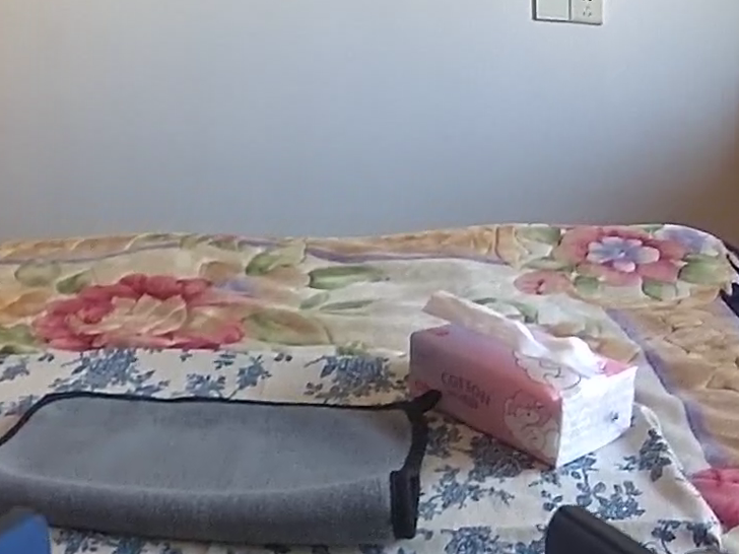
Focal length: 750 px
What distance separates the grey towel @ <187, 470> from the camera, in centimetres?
Roughly 48.8 cm.
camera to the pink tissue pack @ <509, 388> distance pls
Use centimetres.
51.0 cm from the camera.
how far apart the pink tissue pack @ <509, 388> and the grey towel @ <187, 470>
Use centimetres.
Around 22.7 cm, point to point.
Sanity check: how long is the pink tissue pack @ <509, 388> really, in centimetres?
I'd say 17.8 cm.
